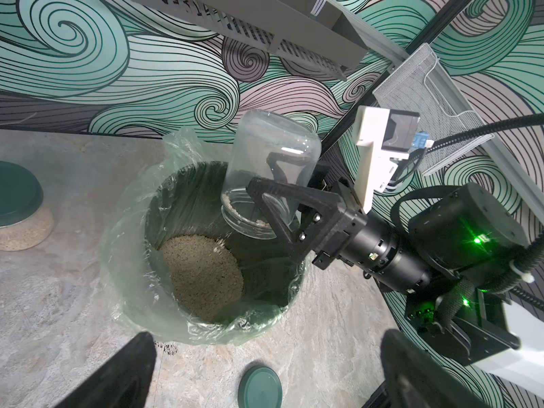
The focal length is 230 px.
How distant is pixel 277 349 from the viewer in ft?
1.571

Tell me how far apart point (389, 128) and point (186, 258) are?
376 millimetres

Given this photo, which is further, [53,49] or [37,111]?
[37,111]

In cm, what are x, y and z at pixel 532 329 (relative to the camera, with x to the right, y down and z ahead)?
(24.6, 11.1, 21.9)

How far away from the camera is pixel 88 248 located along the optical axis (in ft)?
1.291

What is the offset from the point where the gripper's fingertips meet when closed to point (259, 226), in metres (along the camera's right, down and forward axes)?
(-0.011, -0.029, 0.147)

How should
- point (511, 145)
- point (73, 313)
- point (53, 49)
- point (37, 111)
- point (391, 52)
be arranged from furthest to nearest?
point (391, 52)
point (511, 145)
point (37, 111)
point (53, 49)
point (73, 313)

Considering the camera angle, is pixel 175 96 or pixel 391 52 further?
pixel 391 52

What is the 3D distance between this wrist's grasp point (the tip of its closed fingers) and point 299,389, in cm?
48.0

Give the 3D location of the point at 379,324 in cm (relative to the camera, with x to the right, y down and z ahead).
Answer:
(30.8, 32.4, 65.7)

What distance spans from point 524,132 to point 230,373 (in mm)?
783

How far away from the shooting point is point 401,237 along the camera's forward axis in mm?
238

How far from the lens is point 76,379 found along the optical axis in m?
0.315

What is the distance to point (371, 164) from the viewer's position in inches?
8.11

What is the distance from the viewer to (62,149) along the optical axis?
17.61 inches

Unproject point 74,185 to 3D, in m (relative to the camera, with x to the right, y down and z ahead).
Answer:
(-0.376, -0.033, 0.429)

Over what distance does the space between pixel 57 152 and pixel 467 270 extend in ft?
2.146

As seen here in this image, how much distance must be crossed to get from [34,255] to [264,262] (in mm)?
365

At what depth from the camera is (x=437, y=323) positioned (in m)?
0.213

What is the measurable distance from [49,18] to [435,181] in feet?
2.859

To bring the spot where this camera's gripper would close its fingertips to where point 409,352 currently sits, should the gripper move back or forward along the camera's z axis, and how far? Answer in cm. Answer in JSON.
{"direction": "back", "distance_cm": 1.7}

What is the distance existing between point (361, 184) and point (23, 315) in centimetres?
48.3

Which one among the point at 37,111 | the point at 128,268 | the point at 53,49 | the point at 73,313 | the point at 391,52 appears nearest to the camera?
the point at 128,268

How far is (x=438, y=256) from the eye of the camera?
0.210 metres

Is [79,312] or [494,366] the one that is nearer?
[494,366]

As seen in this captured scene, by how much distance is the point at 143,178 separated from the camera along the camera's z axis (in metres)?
0.251

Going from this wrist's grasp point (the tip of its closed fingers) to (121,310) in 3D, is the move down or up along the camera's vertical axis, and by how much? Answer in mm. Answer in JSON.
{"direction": "down", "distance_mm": 43}
